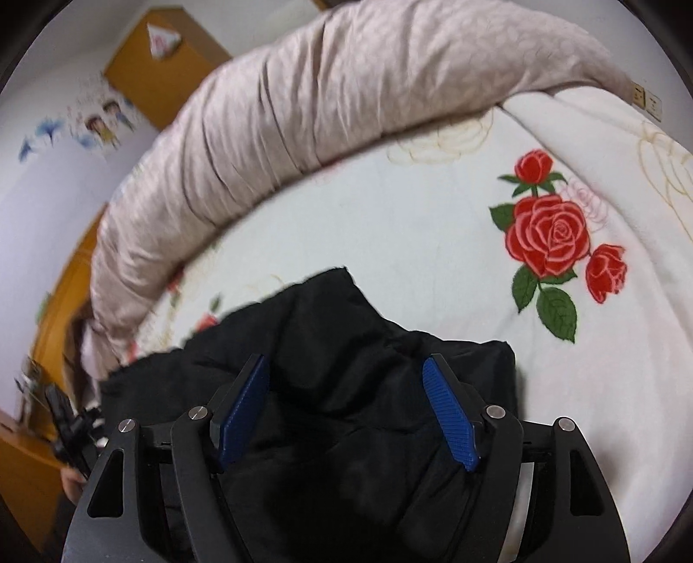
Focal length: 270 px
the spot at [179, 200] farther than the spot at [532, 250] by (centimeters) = 31.1
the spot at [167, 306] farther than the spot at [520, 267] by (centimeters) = 40.8
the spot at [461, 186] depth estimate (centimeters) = 25.7
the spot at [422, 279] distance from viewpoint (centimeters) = 23.7
